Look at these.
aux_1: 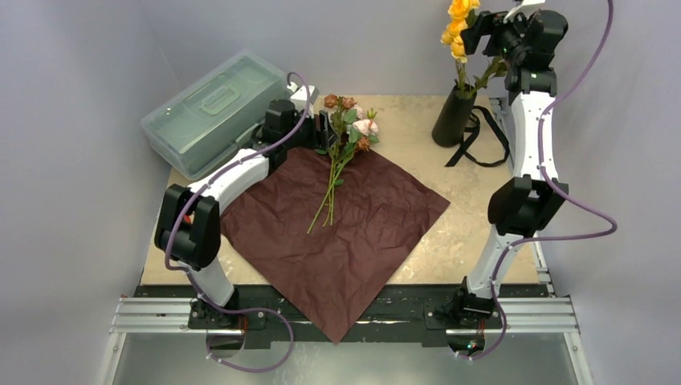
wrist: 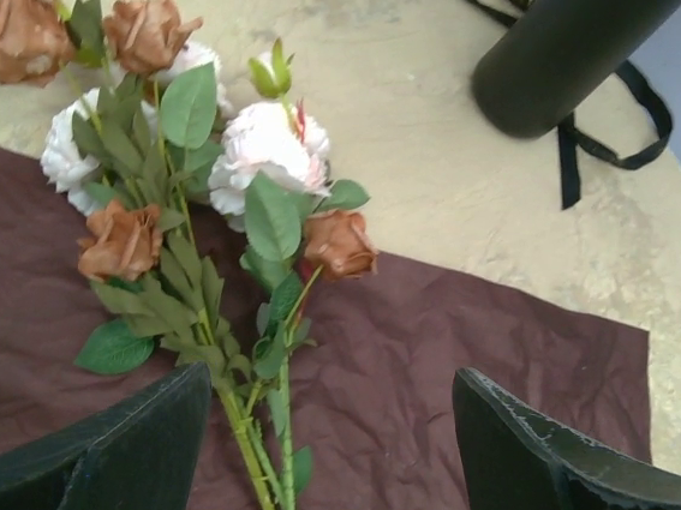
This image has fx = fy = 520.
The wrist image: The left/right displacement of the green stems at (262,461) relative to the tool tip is 48 mm left.
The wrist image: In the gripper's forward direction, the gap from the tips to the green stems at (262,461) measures 49 mm.
